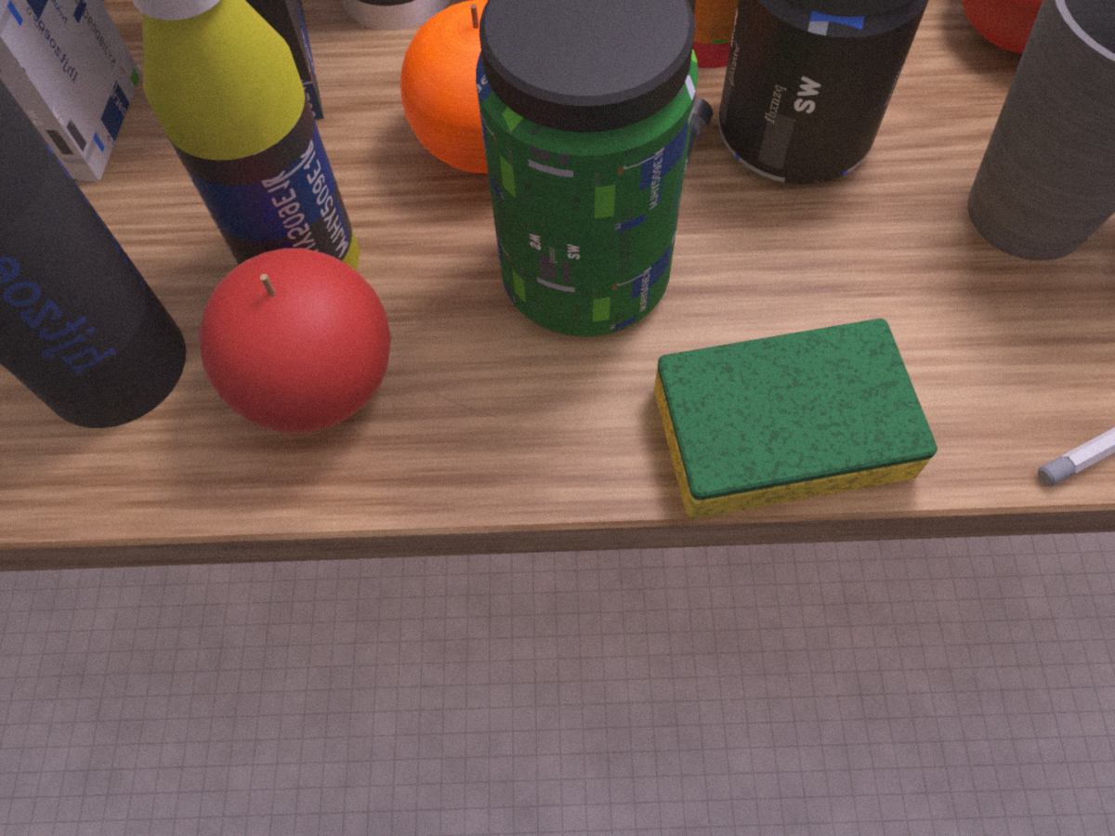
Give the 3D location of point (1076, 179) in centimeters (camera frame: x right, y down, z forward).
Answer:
(19.5, -9.0, 35.7)

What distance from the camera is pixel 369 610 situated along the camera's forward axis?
993 millimetres

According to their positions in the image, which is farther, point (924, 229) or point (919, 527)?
point (924, 229)

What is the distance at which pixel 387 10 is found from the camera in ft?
1.54

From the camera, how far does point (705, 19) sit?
43.9cm

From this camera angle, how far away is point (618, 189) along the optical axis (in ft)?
1.02

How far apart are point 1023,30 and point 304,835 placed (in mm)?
865

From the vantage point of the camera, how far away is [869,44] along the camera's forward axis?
35.4cm

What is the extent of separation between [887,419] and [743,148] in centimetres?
14.6

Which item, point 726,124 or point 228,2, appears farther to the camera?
point 726,124

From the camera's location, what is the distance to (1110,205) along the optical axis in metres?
0.37

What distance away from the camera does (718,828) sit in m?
0.89

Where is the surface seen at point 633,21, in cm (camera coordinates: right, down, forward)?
(2.3, -12.2, 29.2)

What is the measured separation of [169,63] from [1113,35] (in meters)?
0.35

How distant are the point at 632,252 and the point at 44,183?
0.634 feet

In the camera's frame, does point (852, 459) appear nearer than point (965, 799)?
Yes

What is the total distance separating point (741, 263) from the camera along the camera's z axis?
0.41 m
